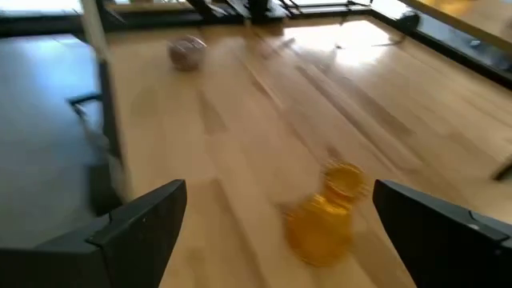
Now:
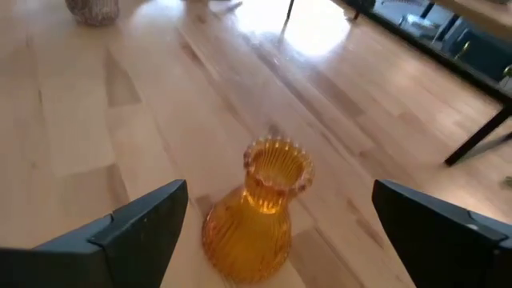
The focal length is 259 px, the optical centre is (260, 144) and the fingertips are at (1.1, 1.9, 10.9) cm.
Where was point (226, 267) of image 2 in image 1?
[304, 253]
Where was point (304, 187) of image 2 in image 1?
[359, 197]
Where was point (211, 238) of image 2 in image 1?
[293, 232]
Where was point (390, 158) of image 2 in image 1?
[438, 175]
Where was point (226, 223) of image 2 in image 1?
[305, 221]
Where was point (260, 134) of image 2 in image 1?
[321, 155]
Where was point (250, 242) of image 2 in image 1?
[323, 234]
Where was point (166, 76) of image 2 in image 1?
[242, 108]
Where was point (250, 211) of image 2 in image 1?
[324, 212]
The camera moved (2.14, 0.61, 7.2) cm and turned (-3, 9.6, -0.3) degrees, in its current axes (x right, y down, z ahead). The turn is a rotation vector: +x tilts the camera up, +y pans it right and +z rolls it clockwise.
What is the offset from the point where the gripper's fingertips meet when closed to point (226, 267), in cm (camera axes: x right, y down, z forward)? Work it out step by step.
Match in image 1: (304, 253)
Lens distortion: small
Corrected for the turn = (304, 253) rotated by (3, -9.6, 0.3) degrees = (259, 236)
Parallax in x = 259 - 226 = 33 px
Pixels from centre = 259 - 260 = -1 px
Depth = (focal length * move right - pixels from centre * move ahead) / parallax = (259 * 2.14 - (-1) * 7.2) / 33 = (554.26 - (-7.2)) / 33 = 561.46 / 33 = 17.0 cm
Right of the camera = (x - centre x) * depth / focal length = (226 - 260) * 17.0 / 259 = -2.2 cm
Down from the camera = (y - centre y) * depth / focal length = (267 - 144) * 17.0 / 259 = 8.1 cm
Offset = (right, down, depth) - fingertips = (-2.2, 8.1, 17.0) - (1.1, 1.9, 10.9) = (-3.3, 6.2, 6.1) cm
Between the fingers? no
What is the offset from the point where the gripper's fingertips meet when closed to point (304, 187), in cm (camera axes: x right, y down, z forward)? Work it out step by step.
Match in image 1: (359, 197)
Lens distortion: small, but there's too little parallax to triangulate reliably
Depth: about 13.2 cm
Right of the camera = (x - centre x) * depth / focal length = (304 - 260) * 13.2 / 259 = 2.2 cm
Down from the camera = (y - centre y) * depth / focal length = (187 - 144) * 13.2 / 259 = 2.2 cm
Offset = (right, down, depth) - fingertips = (2.2, 2.2, 13.2) - (1.1, 1.9, 10.9) = (1.1, 0.3, 2.3) cm
Between the fingers? no
